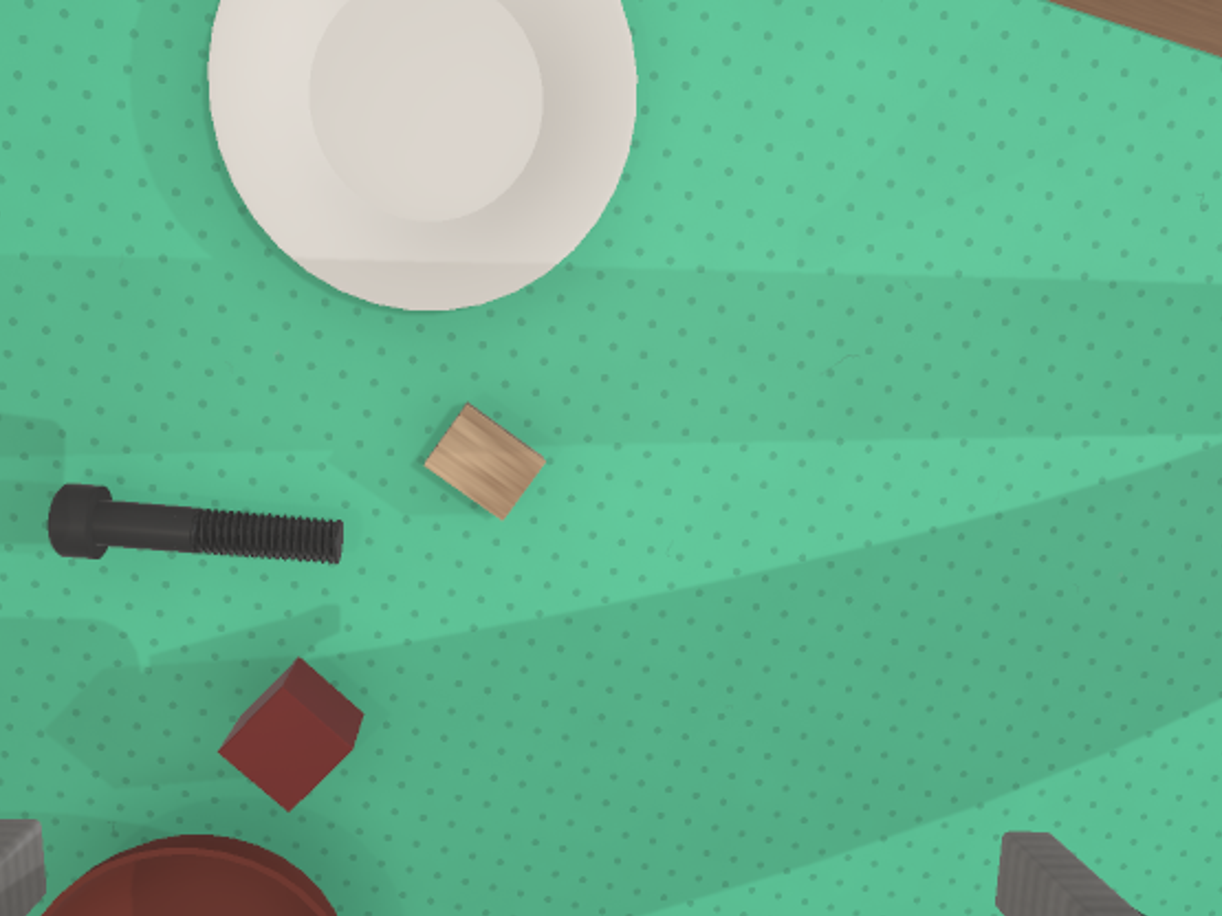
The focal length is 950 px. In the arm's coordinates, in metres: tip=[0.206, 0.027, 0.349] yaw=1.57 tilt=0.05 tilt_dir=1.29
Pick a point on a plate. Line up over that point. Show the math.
Plate: pixel (423, 137)
Spot straight below the gripper: (488, 481)
Offset right in the picture: about -0.027 m
Offset up in the picture: about 0.138 m
Picture right, in the arm's axes = (cos(yaw), sin(yaw)) = (cos(1.57), sin(1.57)) = (0.001, 1.000)
Picture up, in the arm's axes = (-sin(yaw), cos(yaw)) = (-1.000, 0.001)
Move = offset right * picture right + offset up * picture up = -0.027 * (0.001, 1.000) + 0.138 * (-1.000, 0.001) = (-0.138, -0.027) m
Goal = tip + move = (0.206, 0.027) + (-0.138, -0.027) = (0.068, 0.000) m
Length of the move = sqrt((-0.138)^2 + (-0.027)^2) = 0.141 m
Lined up before moving (within 0.02 m)? 0.141 >= 0.02, so no
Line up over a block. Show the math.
Block: pixel (485, 461)
Spot straight below the gripper: (488, 481)
Offset right in the picture: about -0.001 m
Offset up in the picture: about 0.008 m
Picture right, in the arm's axes = (cos(yaw), sin(yaw)) = (cos(1.57), sin(1.57)) = (0.001, 1.000)
Picture up, in the arm's axes = (-sin(yaw), cos(yaw)) = (-1.000, 0.001)
Move = offset right * picture right + offset up * picture up = -0.001 * (0.001, 1.000) + 0.008 * (-1.000, 0.001) = (-0.008, -0.001) m
Goal = tip + move = (0.206, 0.027) + (-0.008, -0.001) = (0.198, 0.026) m
Length of the move = sqrt((-0.008)^2 + (-0.001)^2) = 0.008 m
Lined up before moving (within 0.02 m)? 0.008 < 0.02, so yes
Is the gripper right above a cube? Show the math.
Cube: pixel (293, 734)
Spot straight below the gripper: (488, 481)
Offset right in the picture: about -0.080 m
Offset up in the picture: about -0.104 m
Picture right, in the arm's axes = (cos(yaw), sin(yaw)) = (cos(1.57), sin(1.57)) = (0.001, 1.000)
Picture up, in the arm's axes = (-sin(yaw), cos(yaw)) = (-1.000, 0.001)
Move = offset right * picture right + offset up * picture up = -0.080 * (0.001, 1.000) + (-0.104) * (-1.000, 0.001) = (0.104, -0.080) m
Goal = tip + move = (0.206, 0.027) + (0.104, -0.080) = (0.310, -0.053) m
Length of the move = sqrt(0.104^2 + (-0.080)^2) = 0.131 m
Lined up (within 0.02 m)? 0.131 >= 0.02, so no
